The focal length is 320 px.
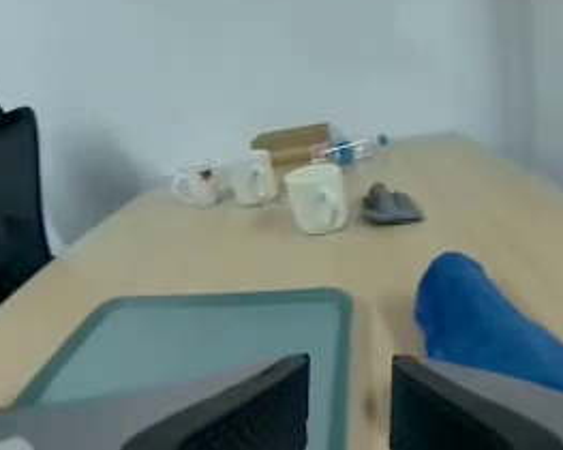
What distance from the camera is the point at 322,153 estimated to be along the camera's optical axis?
822 millimetres

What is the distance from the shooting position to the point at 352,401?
23.3 centimetres

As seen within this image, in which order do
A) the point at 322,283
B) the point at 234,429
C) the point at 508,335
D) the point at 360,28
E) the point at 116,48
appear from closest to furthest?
the point at 234,429
the point at 508,335
the point at 322,283
the point at 360,28
the point at 116,48

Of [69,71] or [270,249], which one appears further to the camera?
[69,71]

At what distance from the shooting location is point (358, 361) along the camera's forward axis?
26.6cm

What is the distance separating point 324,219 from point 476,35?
825 millimetres

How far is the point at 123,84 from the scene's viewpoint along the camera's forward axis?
1004 millimetres

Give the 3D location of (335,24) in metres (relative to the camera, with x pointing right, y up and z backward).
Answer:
(0.137, 0.586, -0.829)

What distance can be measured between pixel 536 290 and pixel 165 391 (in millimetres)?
337

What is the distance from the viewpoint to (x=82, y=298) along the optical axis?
0.505m

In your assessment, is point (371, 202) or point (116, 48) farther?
point (116, 48)

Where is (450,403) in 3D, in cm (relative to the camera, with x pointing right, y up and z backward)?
(4.0, -4.6, -6.7)

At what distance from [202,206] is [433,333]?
58.3 cm

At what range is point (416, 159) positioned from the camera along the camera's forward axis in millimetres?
764

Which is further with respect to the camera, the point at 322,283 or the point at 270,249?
the point at 270,249

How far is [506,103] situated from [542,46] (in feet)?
0.725

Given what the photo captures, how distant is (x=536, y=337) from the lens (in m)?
0.168

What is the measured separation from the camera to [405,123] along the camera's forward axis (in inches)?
35.98

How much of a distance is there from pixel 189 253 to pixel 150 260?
0.078 m

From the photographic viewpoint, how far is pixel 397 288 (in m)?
0.340

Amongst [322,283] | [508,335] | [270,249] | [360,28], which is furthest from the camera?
[360,28]

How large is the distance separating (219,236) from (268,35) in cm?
64.4

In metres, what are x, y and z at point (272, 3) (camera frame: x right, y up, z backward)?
(-0.050, 0.646, -0.831)
